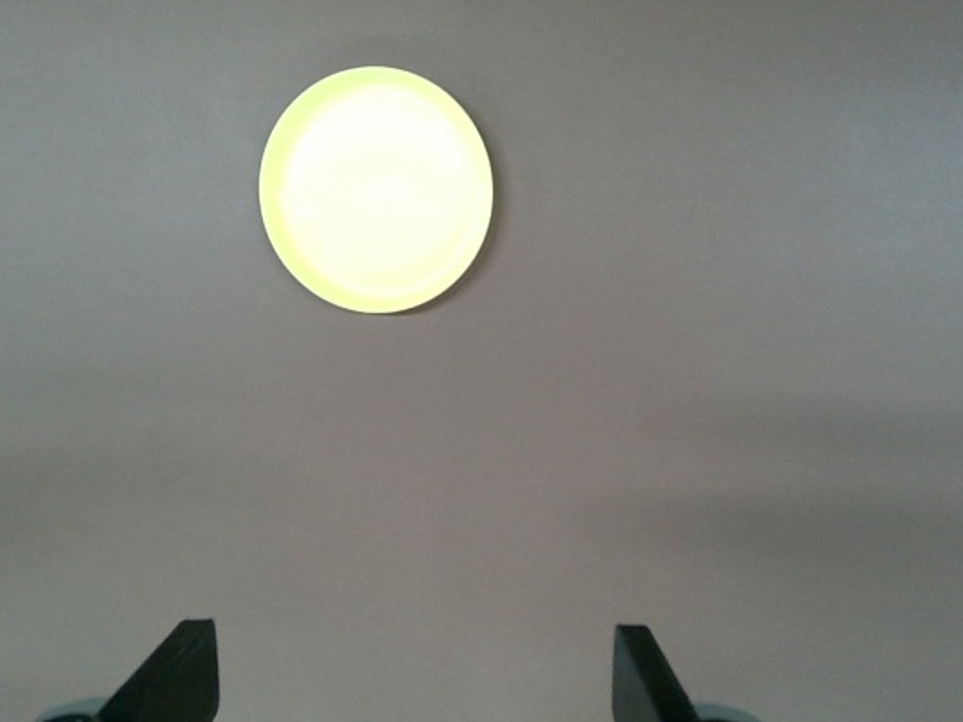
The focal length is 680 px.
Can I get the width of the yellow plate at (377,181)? Around 18.4 centimetres.
